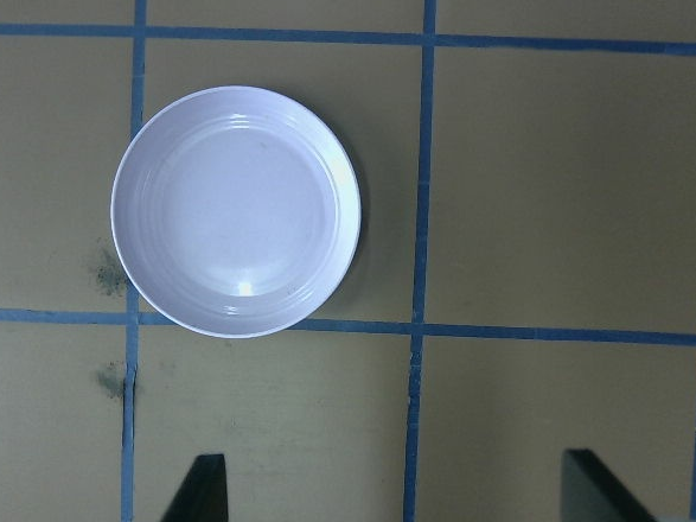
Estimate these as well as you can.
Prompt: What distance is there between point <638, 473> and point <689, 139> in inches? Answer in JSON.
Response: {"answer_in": 11.0}

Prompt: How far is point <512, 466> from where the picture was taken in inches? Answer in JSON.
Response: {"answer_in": 17.9}

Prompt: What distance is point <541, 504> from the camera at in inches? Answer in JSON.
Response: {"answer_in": 17.9}

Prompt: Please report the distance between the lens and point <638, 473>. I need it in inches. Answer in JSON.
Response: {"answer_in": 17.8}

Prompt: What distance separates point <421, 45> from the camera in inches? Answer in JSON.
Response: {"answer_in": 17.7}

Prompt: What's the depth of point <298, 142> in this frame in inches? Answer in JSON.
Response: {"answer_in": 17.6}

